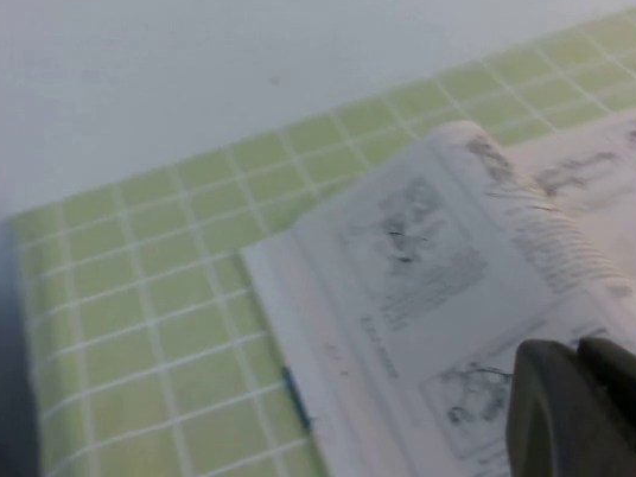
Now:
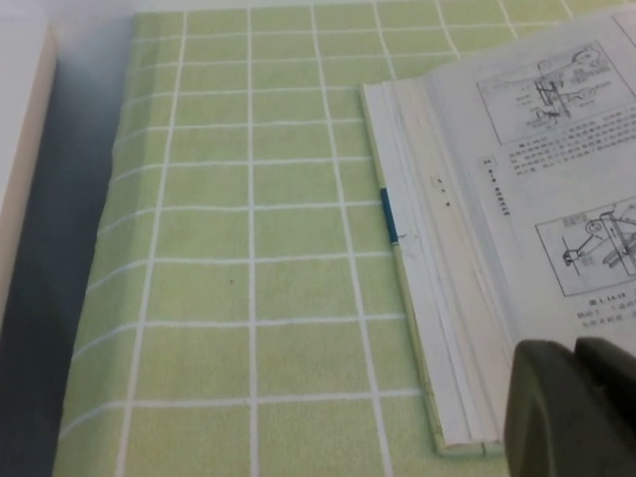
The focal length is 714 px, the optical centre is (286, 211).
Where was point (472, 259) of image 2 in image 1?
[376, 426]
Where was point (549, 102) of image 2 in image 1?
[400, 247]
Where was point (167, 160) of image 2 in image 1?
[86, 386]
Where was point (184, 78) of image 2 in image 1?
[75, 284]
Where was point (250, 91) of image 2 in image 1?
[141, 282]
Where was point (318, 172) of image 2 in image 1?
[225, 361]
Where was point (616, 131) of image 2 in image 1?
[461, 274]
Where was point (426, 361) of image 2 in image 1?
out of view
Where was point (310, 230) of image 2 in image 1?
[232, 431]
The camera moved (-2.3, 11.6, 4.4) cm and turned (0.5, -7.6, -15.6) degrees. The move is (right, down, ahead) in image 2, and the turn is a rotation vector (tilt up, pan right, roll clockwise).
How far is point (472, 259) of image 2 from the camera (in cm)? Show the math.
Match in image 1: (376, 426)
Lens distortion: small
Corrected for the turn = (376, 426) rotated by (-0.5, 7.6, 15.6) degrees = (409, 467)
Shift in y = 467 − 259 = 208 px
Pixels from centre = 467 − 211 = 256 px
Depth = (focal length × move down − pixels from centre × move ahead) ÷ shift = (714 × 11.6 − 256 × 4.4) ÷ 208 = (8282.4 − 1126.4) ÷ 208 = 7156 ÷ 208 = 34.4 cm
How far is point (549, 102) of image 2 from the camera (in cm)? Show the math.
Match in image 1: (400, 247)
Lens distortion: small
Corrected for the turn = (400, 247) rotated by (-0.5, 7.6, 15.6) degrees = (483, 298)
Shift in y = 298 − 102 = 196 px
Pixels from centre = 298 − 211 = 87 px
Depth = (focal length × move down − pixels from centre × move ahead) ÷ shift = (714 × 11.6 − 87 × 4.4) ÷ 196 = (8282.4 − 382.8) ÷ 196 = 7899.6 ÷ 196 = 40.3 cm
